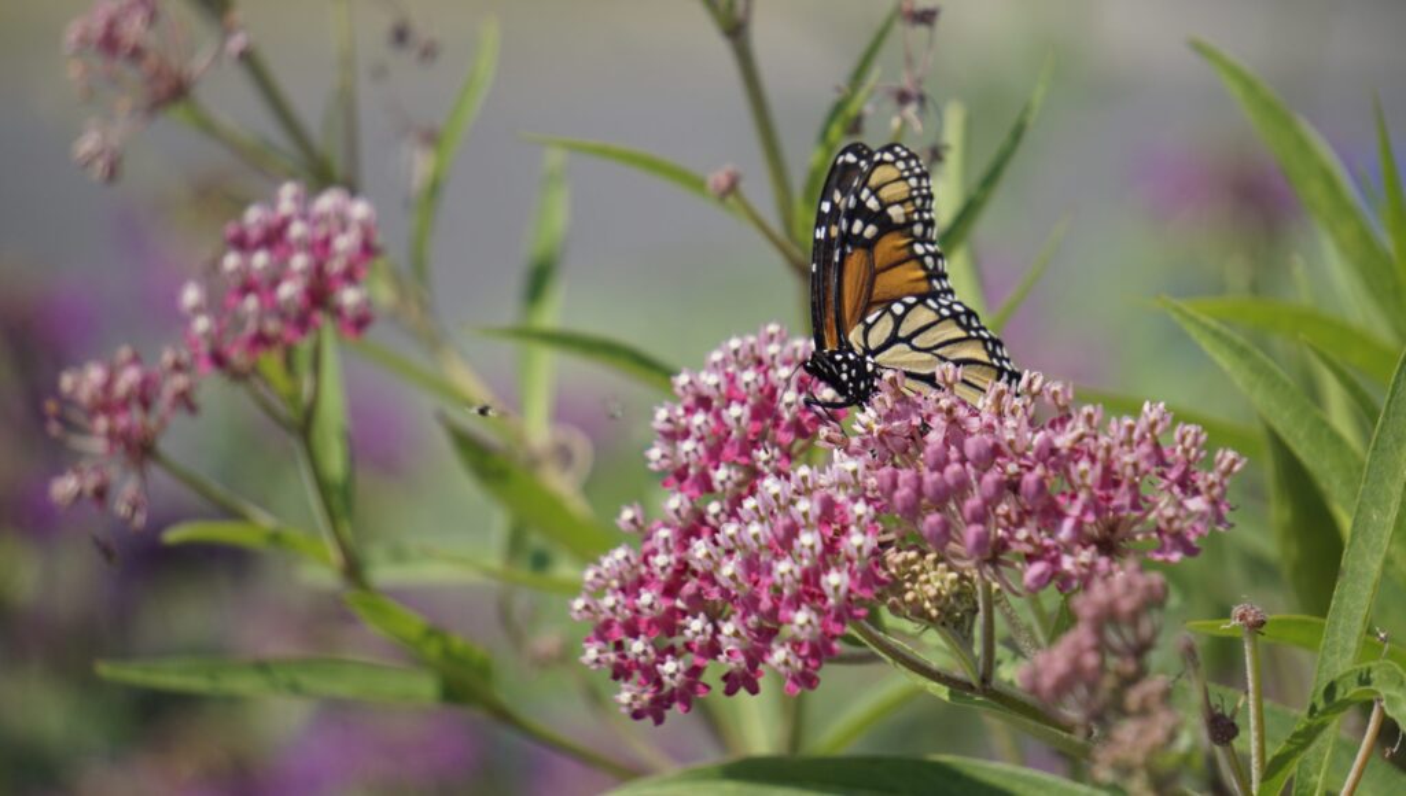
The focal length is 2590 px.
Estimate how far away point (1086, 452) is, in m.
0.509
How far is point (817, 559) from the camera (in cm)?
51.7
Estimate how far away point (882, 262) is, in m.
0.632
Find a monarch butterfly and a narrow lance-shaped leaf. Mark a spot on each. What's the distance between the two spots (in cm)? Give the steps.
Monarch butterfly: at (889, 284), depth ≈ 63.4 cm
Narrow lance-shaped leaf: at (279, 678), depth ≈ 64.6 cm
Gap in the image plane ≈ 18.0 cm
Depth gap = 64.6 - 63.4 = 1.2 cm
Total distance = √(gap in the image plane² + depth gap²) = √(18.0² + 1.2²) = 18.0 cm
